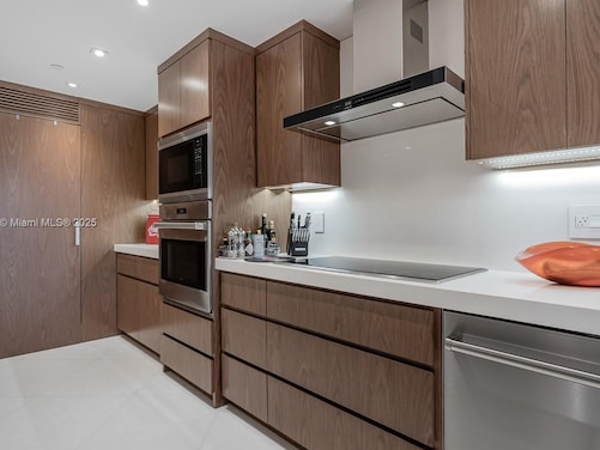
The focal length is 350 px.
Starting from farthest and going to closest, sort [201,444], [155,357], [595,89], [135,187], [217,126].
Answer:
[135,187] > [155,357] > [217,126] > [201,444] > [595,89]

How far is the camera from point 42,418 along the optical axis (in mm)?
2148

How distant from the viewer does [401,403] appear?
1.24 m

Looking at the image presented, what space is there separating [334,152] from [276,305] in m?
1.06

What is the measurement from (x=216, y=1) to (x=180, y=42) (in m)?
0.56

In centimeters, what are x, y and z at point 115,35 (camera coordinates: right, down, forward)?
(-116, -120, 230)

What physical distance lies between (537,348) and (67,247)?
3693mm

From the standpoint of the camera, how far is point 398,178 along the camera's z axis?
6.36ft

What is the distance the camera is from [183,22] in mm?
2136

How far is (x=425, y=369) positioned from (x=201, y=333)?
1.52m

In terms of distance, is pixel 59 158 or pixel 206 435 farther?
pixel 59 158

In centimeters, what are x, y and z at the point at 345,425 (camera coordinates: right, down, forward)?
(19, 83, 144)

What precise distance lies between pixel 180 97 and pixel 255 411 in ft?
6.74

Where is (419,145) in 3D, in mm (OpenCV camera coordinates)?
(652, -431, 1842)

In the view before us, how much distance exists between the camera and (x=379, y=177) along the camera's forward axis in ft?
6.70

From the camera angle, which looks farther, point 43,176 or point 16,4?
point 43,176

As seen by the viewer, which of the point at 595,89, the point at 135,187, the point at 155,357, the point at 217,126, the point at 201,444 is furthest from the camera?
the point at 135,187

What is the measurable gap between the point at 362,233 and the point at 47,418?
2.13m

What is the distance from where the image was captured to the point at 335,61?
2.26 m

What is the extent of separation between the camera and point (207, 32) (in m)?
2.20

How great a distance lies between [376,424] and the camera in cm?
133

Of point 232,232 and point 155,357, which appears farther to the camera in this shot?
point 155,357

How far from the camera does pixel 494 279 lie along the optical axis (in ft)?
4.27
